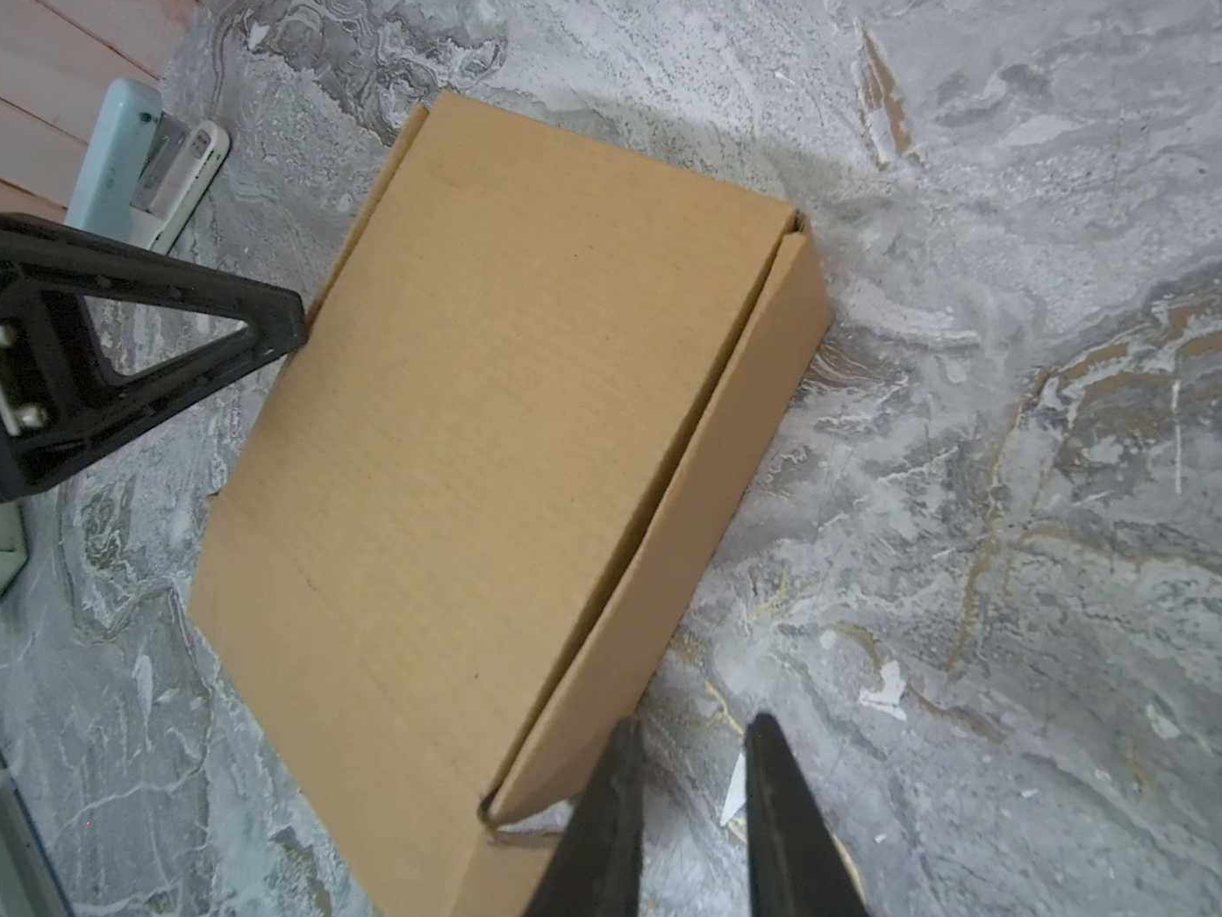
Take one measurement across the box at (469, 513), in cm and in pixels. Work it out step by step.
Actual size ≈ 18.3 cm
Edges: (318, 814), (649, 160)
Apparent size = sqrt((649 - 318)^2 + (814 - 160)^2) = 733 px
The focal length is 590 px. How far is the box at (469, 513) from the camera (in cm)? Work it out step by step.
Depth = focal length * actual size / apparent size = 590 * 18.3 / 733 = 14.7 cm
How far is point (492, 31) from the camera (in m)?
0.289
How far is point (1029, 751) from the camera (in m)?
0.144
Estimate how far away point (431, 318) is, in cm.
17.4
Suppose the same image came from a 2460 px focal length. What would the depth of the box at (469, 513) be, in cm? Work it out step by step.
Depth = focal length * actual size / apparent size = 2460 * 18.3 / 733 = 61.4 cm
